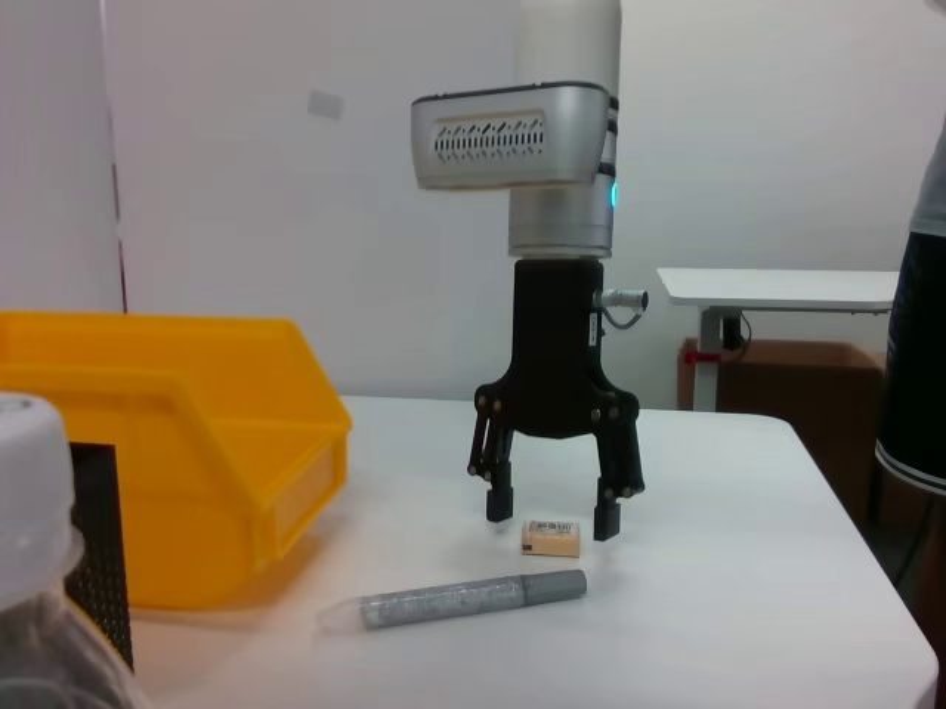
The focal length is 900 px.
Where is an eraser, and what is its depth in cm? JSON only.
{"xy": [550, 536], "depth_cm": 48.5}
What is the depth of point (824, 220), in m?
2.626
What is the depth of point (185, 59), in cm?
80.6
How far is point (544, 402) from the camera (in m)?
0.457
